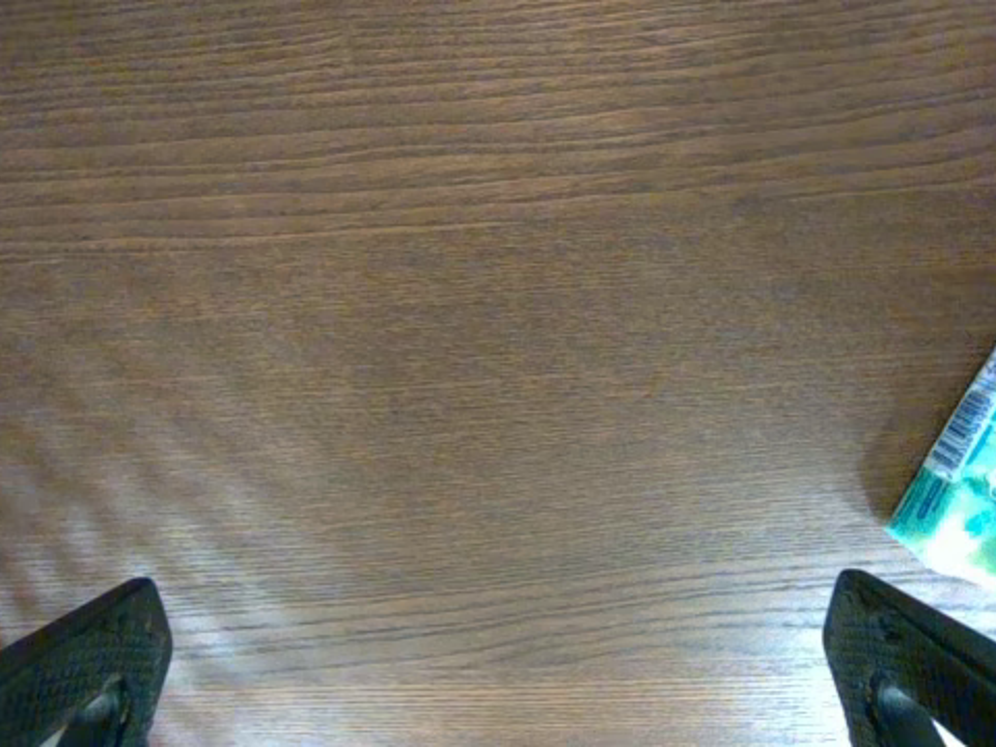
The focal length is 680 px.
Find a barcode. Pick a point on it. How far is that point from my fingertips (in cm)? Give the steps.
Where the fingertips would meet: pixel (495, 613), depth ≈ 9.5 cm
Barcode: pixel (961, 432), depth ≈ 21.5 cm
Ahead = object depth − fingertip depth = 21.5 − 9.5 = 12.0 cm
Right of the fingertips ≈ 14.9 cm
Down from the fingertips ≈ -1.5 cm
Distance = √(ahead² + right² + down²) = √(12.0² + 14.9² + (-1.5)²) = 19.2 cm
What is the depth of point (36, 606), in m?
0.269
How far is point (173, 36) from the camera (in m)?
0.211
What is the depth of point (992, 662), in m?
0.067
